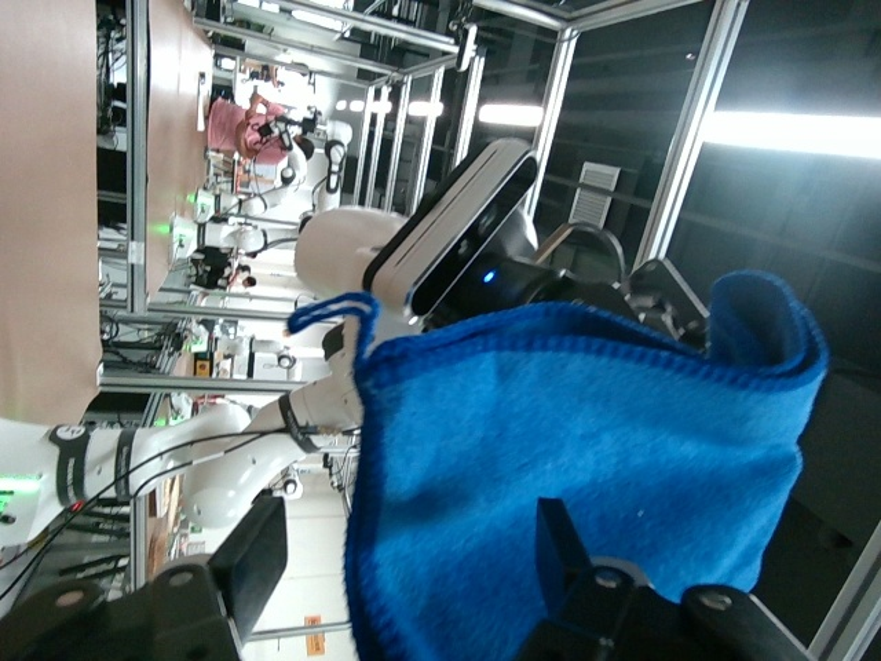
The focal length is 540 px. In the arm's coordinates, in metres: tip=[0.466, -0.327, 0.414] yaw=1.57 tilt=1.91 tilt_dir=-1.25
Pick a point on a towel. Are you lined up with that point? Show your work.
Towel: at (578, 413)
Where the gripper would land if lowered vertically: left of the picture
Offset right in the picture ≈ 0.025 m
Offset up in the picture ≈ -0.037 m
Picture right, in the arm's axes = (cos(yaw), sin(yaw)) = (cos(1.57), sin(1.57)) = (0.001, 1.000)
Picture up, in the arm's axes = (-sin(yaw), cos(yaw)) = (-1.000, 0.001)
Move = offset right × picture right + offset up × picture up = 0.025 × (0.001, 1.000) + (-0.037) × (-1.000, 0.001) = (0.037, 0.025) m
New position = tip + move = (0.466, -0.327) + (0.037, 0.025) = (0.503, -0.302) m
Length of the move = √(0.037² + 0.025²) = 0.045 m
Lined up (within 0.02 m)? 0.045 ≥ 0.02, so no
